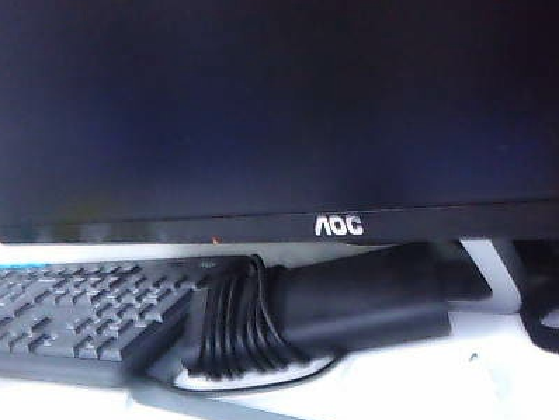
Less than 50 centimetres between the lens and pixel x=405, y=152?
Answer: Yes.
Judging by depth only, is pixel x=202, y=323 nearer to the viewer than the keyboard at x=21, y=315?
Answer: Yes.
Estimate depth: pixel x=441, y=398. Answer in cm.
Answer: 30 centimetres.
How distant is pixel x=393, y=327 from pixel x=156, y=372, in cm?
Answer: 14 centimetres.
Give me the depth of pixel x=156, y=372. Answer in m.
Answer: 0.36 metres.
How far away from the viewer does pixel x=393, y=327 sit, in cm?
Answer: 34 centimetres.
